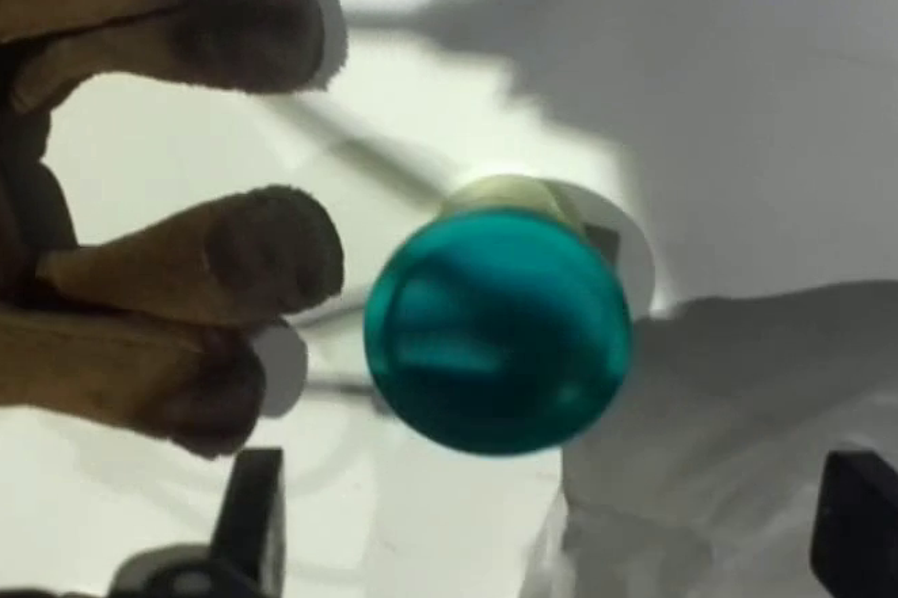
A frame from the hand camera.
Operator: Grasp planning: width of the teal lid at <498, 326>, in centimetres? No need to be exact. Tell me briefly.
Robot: The physical width of the teal lid at <498, 326> comes out to 5 centimetres.
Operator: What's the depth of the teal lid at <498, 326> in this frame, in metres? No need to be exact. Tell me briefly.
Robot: The teal lid at <498, 326> lies at roughly 0.19 metres from the camera.
